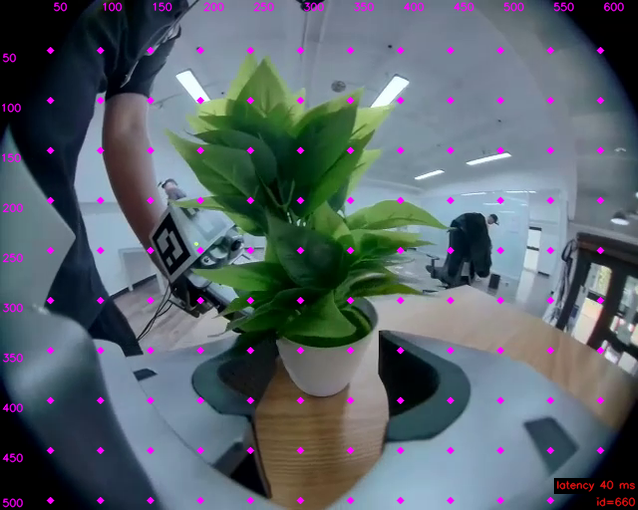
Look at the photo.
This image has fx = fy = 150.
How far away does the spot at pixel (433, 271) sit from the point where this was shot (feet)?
5.3 ft

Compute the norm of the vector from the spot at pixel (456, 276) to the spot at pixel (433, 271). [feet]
1.1 ft

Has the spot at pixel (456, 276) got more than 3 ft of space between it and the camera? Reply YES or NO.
YES

